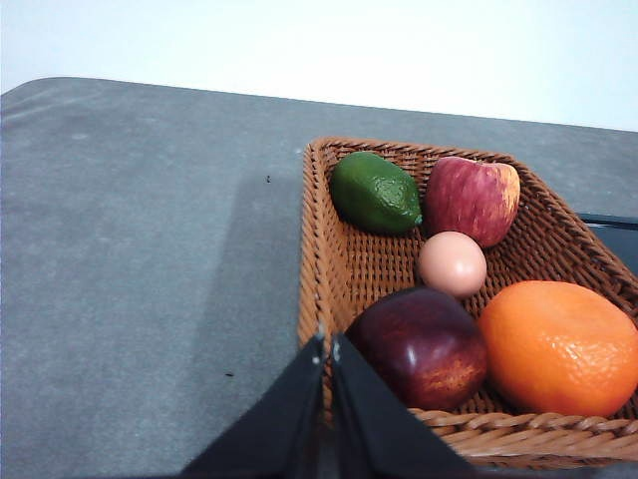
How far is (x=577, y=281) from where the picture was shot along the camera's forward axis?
29.6 centimetres

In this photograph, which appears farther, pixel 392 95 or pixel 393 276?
pixel 392 95

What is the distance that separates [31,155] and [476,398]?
0.459m

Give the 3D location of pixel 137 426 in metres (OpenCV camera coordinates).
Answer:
(-0.096, 0.092, 0.223)

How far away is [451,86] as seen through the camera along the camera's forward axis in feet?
2.308

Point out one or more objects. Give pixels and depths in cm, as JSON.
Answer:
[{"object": "green avocado", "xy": [376, 193], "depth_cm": 34.7}, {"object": "red apple", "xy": [474, 198], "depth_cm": 33.1}, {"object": "egg", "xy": [454, 263], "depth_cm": 28.7}, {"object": "orange", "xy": [560, 345], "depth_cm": 20.8}, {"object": "dark red plum-like fruit", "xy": [424, 345], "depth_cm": 19.8}, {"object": "basket", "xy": [329, 259], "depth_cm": 26.0}]

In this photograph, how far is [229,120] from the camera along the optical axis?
597 millimetres

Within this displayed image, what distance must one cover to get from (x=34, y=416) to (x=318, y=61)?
0.586 m

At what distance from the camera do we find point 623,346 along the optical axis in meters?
0.207

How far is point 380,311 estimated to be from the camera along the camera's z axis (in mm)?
214

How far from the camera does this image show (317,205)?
0.295 m

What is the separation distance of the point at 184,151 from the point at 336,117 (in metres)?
0.246

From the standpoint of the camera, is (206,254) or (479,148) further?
(479,148)

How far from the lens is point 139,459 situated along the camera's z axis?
21.0cm

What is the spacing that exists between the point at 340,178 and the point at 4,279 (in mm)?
243

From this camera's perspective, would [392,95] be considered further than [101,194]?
Yes

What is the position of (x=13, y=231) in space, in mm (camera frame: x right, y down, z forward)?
(-241, -6, 344)

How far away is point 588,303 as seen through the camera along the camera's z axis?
0.227m
